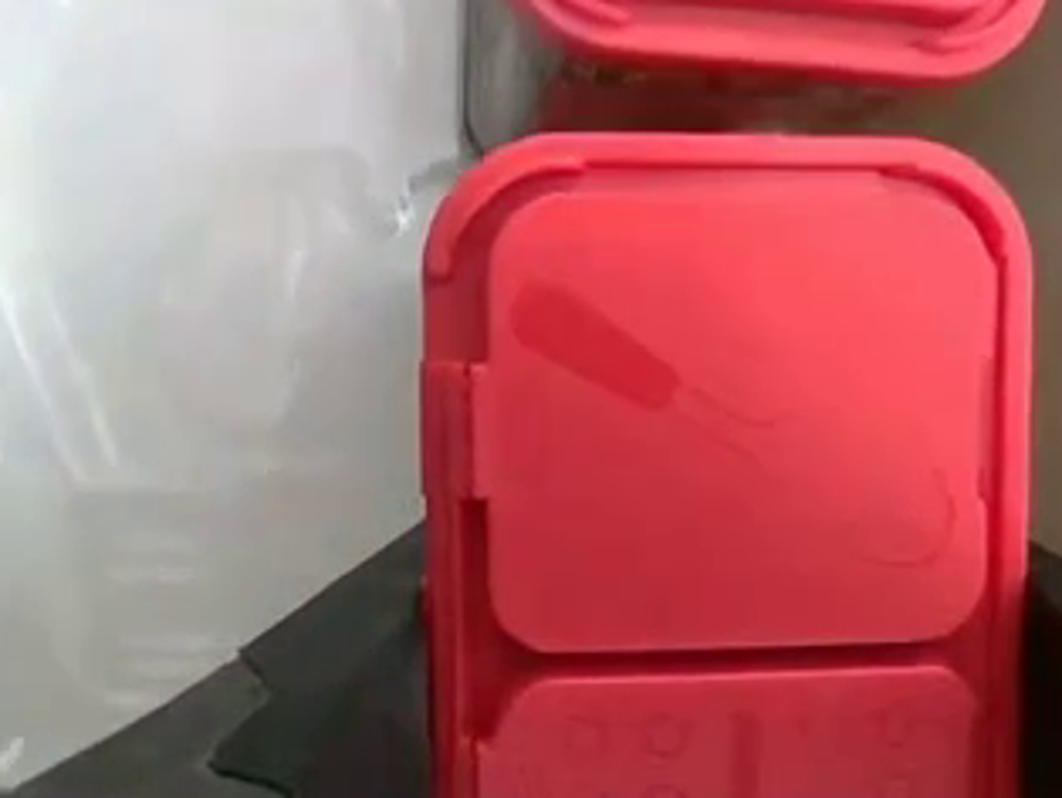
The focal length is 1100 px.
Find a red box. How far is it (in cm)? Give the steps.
Pixel: (722, 377)
Endpoints: (434, 556), (1023, 556)
Size in the image = 1023 - 434 = 589 px
Physical size ≈ 4.7 cm
Depth = focal length * physical size / size in the image = 1100 * 4.7 / 589 = 8.8 cm
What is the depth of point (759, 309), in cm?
8.6
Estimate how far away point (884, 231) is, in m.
0.09
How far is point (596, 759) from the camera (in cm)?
8.6
